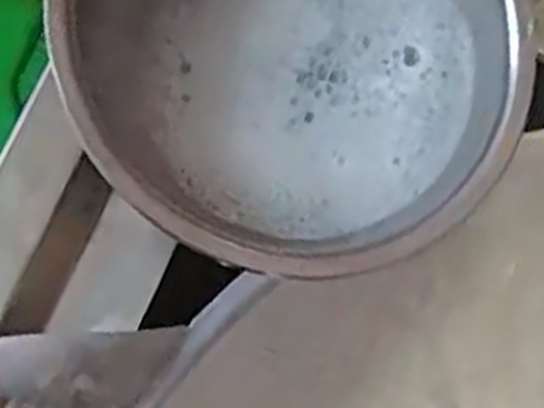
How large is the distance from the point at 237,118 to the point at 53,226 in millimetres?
84

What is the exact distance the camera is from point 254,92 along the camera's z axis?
0.40 metres

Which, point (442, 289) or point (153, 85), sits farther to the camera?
point (442, 289)

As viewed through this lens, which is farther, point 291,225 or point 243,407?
point 243,407

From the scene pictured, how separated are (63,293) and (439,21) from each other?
0.19 meters

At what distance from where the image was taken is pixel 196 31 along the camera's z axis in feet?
1.34

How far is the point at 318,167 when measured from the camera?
400 mm

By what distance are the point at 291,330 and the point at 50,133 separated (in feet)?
0.43

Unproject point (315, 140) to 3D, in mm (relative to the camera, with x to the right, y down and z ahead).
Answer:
(18, -26, 402)

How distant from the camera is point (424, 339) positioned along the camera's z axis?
47.0 centimetres

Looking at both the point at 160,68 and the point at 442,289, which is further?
the point at 442,289

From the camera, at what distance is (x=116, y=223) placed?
405 millimetres

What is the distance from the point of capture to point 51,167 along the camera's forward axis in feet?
1.28

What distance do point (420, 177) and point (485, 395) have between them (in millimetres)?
149

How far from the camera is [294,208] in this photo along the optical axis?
394mm

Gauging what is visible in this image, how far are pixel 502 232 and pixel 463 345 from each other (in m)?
0.06

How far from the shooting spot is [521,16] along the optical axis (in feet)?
1.27

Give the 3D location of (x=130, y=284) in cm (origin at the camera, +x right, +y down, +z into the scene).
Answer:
(-5.6, 3.2, 40.0)

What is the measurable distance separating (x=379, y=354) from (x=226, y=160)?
131mm

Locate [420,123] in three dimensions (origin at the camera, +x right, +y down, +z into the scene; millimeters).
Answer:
(60, -33, 405)

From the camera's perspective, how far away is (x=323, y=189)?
0.40m
